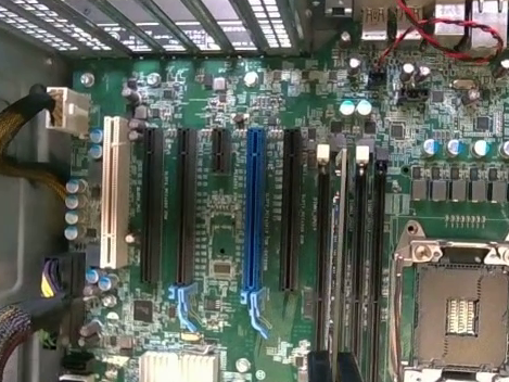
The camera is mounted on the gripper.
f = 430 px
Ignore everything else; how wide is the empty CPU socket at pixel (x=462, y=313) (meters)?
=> About 0.048 meters.
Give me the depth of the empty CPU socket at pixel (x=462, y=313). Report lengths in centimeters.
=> About 23.4 centimeters.
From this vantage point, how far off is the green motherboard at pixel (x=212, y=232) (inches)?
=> About 9.8 inches.
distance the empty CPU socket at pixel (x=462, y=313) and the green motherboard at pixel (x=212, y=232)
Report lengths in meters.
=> About 0.148 meters.
